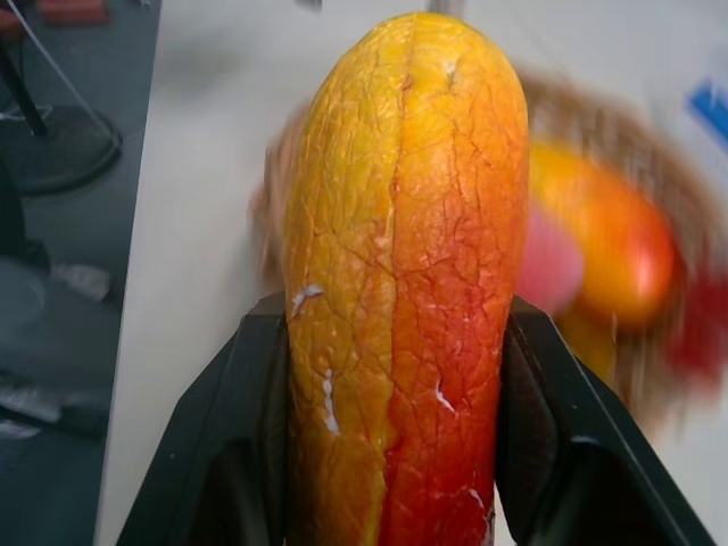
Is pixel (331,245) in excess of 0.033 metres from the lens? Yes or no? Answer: yes
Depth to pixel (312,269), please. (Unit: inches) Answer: That's 2.7 inches.
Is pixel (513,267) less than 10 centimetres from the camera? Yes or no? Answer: yes
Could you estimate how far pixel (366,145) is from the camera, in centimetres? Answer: Its depth is about 6.9 centimetres.
